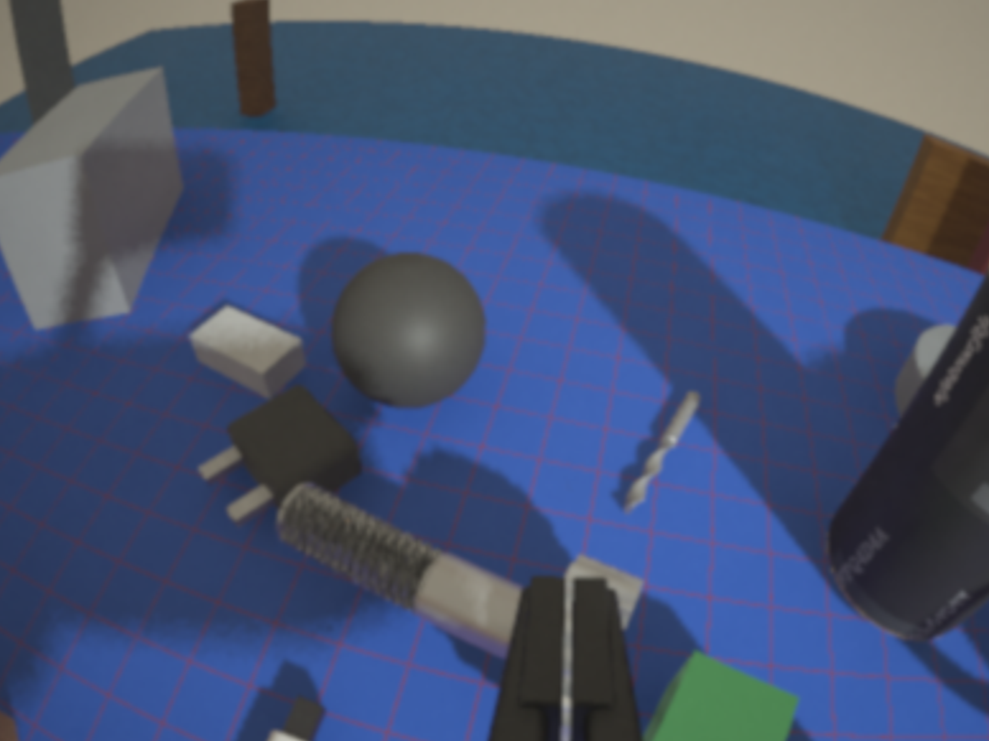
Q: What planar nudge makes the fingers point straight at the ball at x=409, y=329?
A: Jog 5.3 centimetres to the left and 2.5 centimetres up.
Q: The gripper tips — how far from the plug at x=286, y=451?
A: Around 12.3 centimetres, I'd say.
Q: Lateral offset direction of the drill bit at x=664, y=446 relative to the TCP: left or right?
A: I'm going with right.
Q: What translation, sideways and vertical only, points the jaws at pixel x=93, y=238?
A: Needs 22.1 centimetres to the left and 6.4 centimetres up to point at pixel x=93, y=238.
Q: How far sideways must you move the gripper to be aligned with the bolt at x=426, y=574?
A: 3.7 centimetres to the left or so.
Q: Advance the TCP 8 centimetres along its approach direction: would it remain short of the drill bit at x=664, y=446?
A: yes
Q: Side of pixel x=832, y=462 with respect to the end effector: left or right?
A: Confirmed: right.
